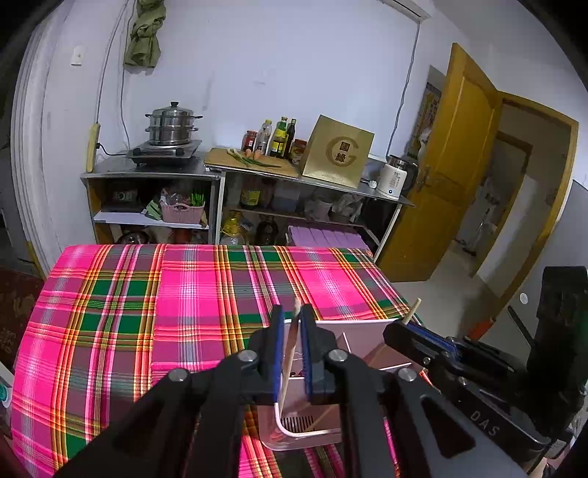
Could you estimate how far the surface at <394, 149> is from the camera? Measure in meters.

1.447 m

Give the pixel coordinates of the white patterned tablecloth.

no white patterned tablecloth in this image

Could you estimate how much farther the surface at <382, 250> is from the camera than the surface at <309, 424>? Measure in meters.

1.279 m

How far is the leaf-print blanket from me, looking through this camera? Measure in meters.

leaf-print blanket not visible

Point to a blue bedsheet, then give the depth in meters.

blue bedsheet not visible

